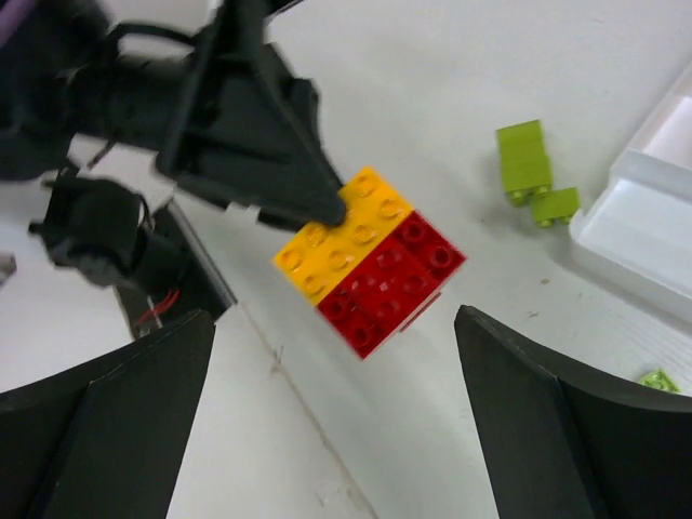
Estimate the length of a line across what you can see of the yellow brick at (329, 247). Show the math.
True size ≈ 6.3 cm
Edge pixels: (293, 284), (390, 187)
Size in pixels = √((390 − 293)² + (284 − 187)²) = 137 px
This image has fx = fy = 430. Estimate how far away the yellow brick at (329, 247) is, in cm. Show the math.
Distance from the camera = focal length × true size / size in pixels = 430 × 6.3 / 137 = 19.8 cm
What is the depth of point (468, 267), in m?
0.345
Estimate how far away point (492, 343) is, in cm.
11.2
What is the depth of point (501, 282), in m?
0.329
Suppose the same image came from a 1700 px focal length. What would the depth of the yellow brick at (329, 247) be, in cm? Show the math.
Distance from the camera = focal length × true size / size in pixels = 1700 × 6.3 / 137 = 78.2 cm
